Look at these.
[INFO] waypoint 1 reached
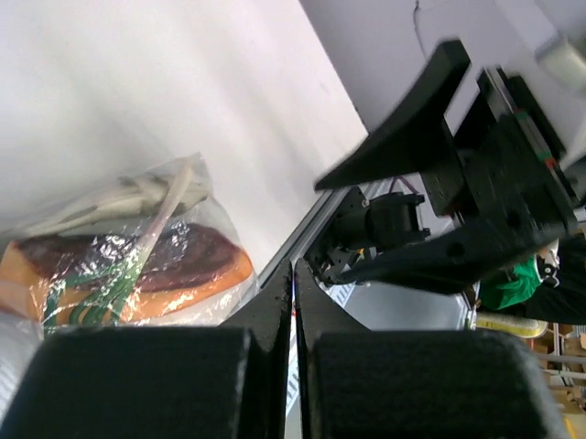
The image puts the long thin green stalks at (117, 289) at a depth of 29 cm.
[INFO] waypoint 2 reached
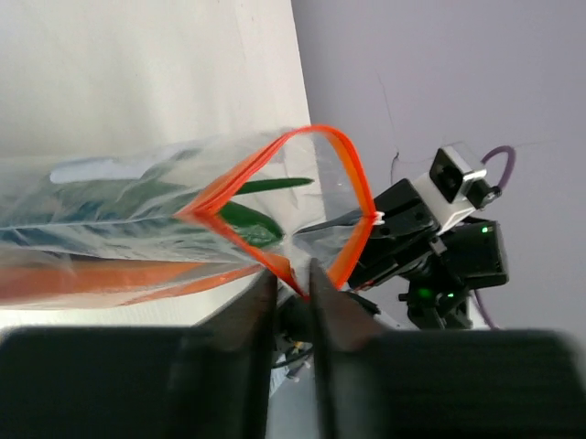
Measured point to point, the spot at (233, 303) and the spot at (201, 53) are 46 cm apart.
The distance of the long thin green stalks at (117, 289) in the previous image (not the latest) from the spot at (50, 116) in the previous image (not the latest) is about 17 cm.
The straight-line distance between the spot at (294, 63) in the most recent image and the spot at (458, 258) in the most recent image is 53 cm.
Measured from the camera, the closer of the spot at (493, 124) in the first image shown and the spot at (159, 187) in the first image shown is the spot at (493, 124) in the first image shown.
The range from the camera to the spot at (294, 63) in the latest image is 72 cm.
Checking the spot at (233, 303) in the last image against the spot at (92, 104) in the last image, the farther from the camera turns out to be the spot at (92, 104) in the last image.
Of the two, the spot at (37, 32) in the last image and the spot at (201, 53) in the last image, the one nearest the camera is the spot at (37, 32) in the last image.
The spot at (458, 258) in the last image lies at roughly 36 cm from the camera.
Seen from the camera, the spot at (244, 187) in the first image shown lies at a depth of 47 cm.
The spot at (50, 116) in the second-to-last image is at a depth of 32 cm.
